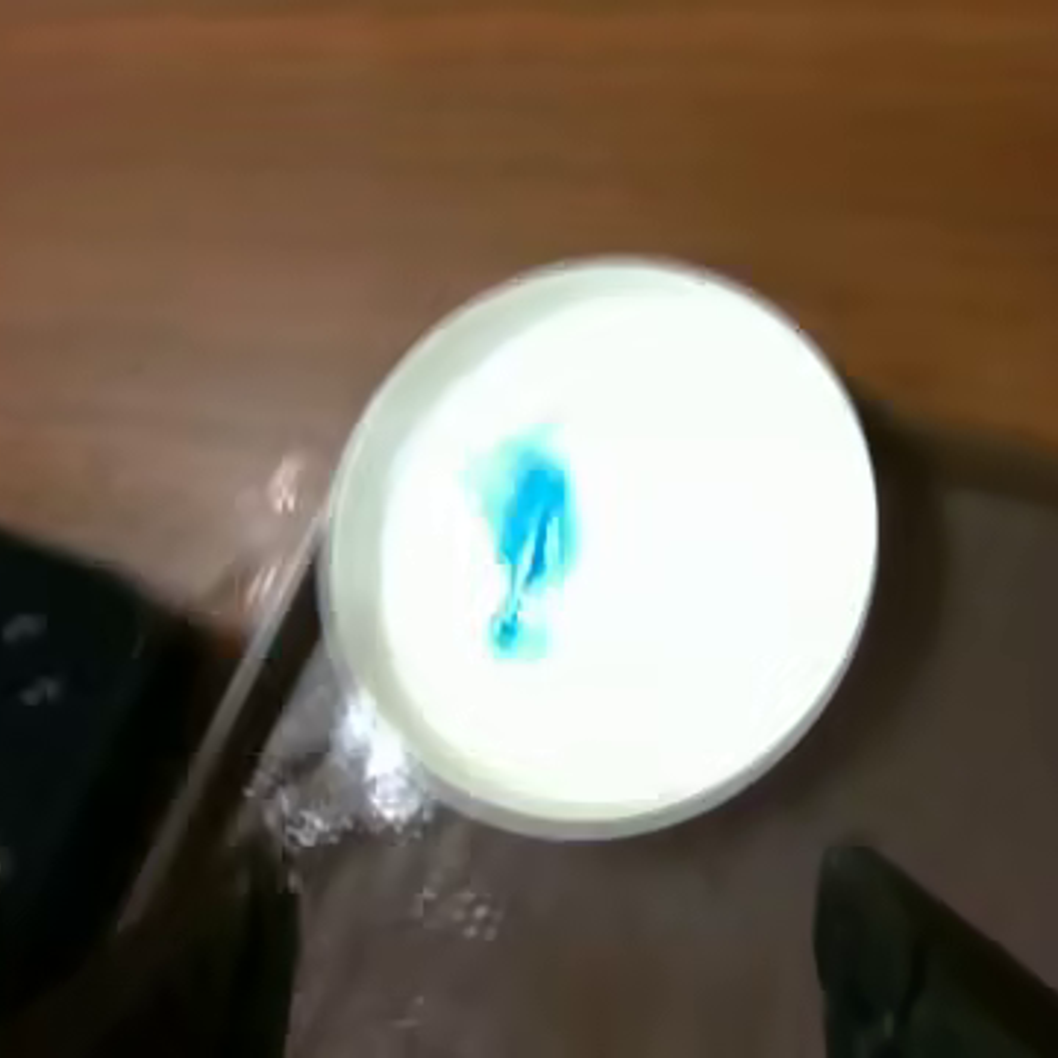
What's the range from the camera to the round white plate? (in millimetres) 334 millimeters
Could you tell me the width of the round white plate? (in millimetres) 190 millimeters
